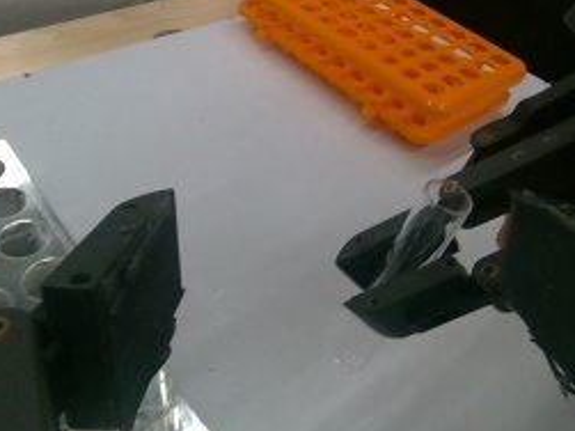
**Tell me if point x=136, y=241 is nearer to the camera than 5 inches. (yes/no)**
Yes

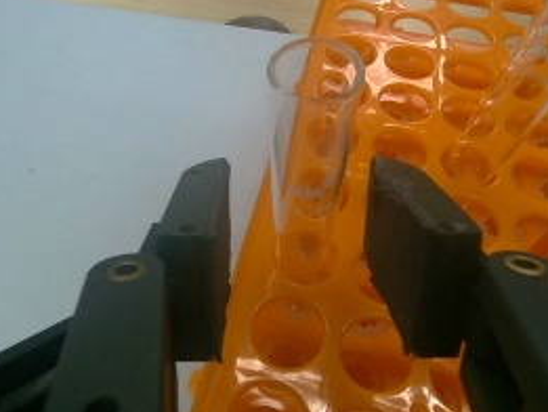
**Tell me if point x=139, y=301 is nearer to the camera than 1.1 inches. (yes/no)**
No

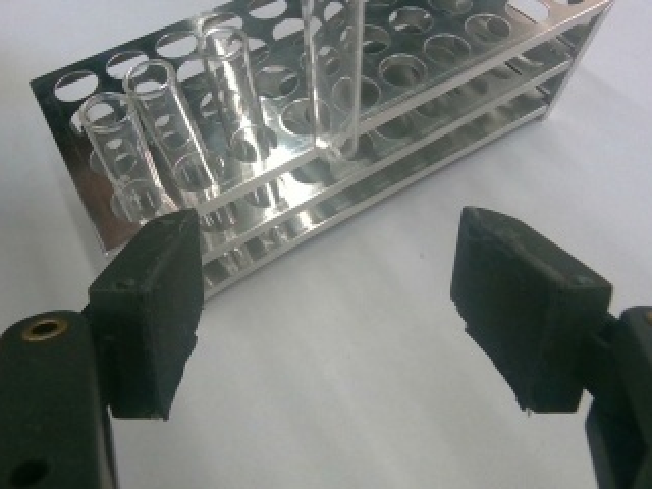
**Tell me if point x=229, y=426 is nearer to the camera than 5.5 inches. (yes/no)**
No

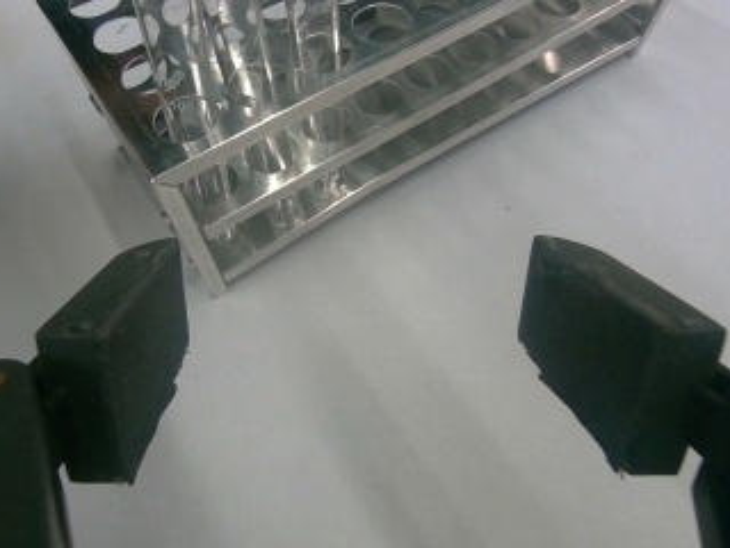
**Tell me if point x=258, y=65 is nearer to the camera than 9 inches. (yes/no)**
Yes

